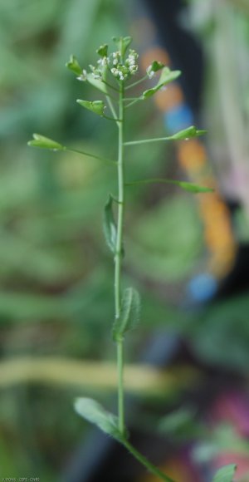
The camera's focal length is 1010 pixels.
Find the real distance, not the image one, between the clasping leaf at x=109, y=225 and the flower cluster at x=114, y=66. Estimated: 4 cm.
